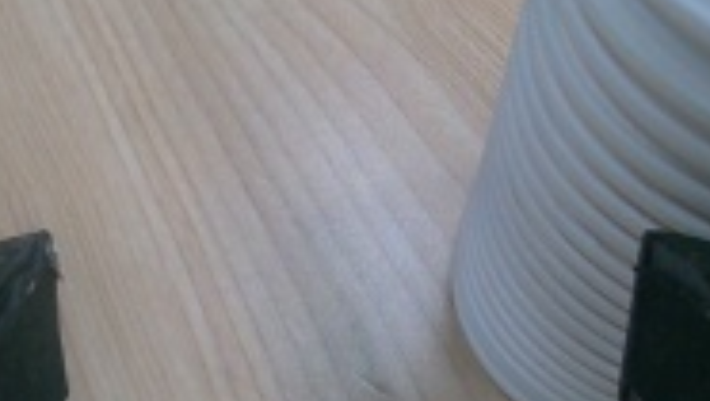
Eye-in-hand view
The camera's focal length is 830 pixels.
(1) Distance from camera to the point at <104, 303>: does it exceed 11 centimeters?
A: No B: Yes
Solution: B: Yes
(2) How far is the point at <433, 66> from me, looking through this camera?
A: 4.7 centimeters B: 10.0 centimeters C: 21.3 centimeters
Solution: C: 21.3 centimeters
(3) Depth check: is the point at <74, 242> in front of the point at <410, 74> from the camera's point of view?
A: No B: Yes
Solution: B: Yes
